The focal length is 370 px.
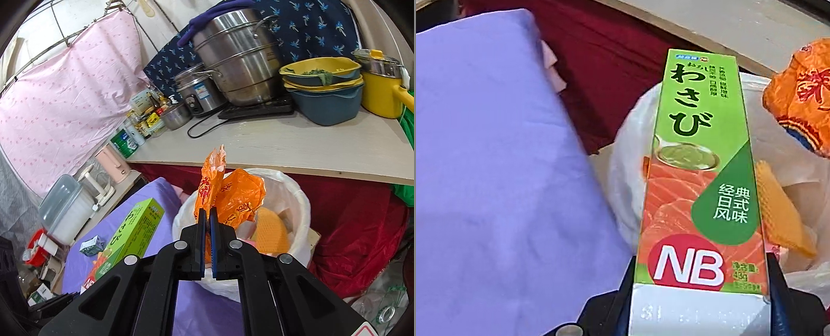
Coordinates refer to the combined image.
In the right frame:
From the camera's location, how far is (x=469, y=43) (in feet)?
1.477

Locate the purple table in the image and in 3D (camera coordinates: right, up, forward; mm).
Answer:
[433, 288], at (-158, -93, 255)

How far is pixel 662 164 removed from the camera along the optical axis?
12.2 centimetres

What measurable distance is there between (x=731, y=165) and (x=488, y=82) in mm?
358

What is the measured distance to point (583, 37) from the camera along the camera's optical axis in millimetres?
656

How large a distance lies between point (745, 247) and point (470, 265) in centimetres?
24.1

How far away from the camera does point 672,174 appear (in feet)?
0.392

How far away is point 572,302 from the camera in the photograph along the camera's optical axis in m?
0.261

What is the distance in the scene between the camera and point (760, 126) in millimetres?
418

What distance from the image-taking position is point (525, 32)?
47.5 centimetres

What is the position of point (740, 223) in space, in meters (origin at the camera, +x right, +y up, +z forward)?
(0.036, -0.017, 0.107)

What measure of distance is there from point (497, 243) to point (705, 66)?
0.218m

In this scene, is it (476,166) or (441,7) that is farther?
(441,7)

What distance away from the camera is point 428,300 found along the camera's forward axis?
24.9cm

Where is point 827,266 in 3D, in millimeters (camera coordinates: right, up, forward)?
(158, -79, 247)

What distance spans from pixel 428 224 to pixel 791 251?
34.9cm

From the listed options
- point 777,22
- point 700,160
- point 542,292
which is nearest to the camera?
point 700,160

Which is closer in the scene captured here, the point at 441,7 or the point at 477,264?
the point at 477,264
